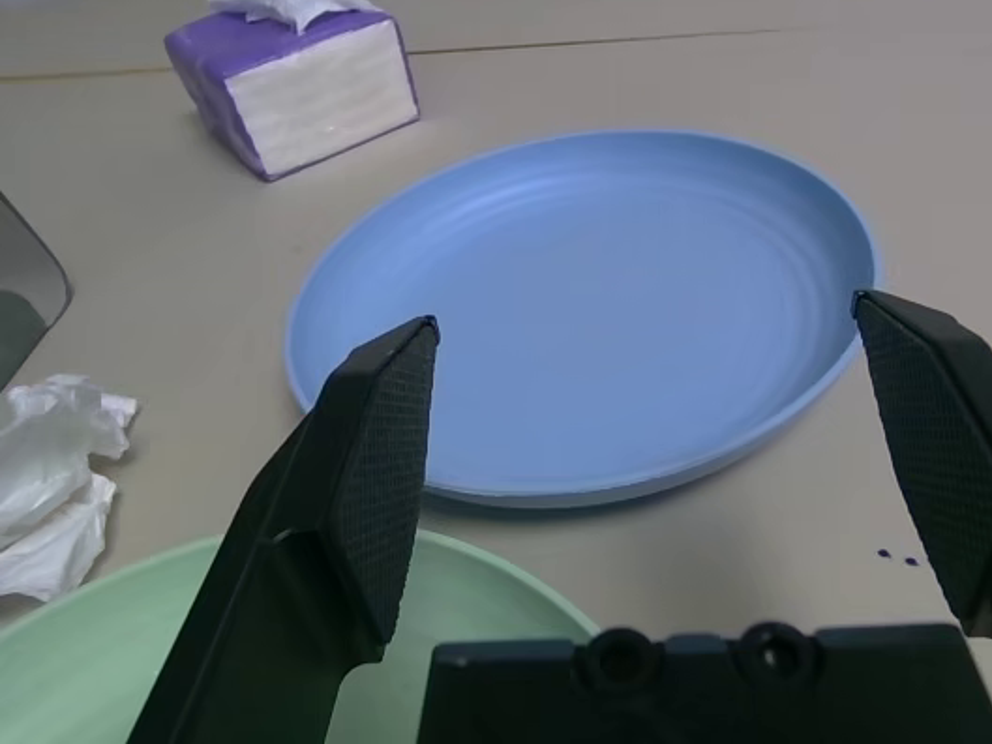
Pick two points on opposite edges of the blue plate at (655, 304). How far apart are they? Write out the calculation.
True span ≈ 18.6 cm
Edges: (289, 378), (879, 260)
Apparent span = √((879 − 289)² + (378 − 260)²) = 602 px
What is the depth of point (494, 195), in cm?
32.3
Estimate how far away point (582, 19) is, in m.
0.53
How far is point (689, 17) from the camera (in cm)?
49.6
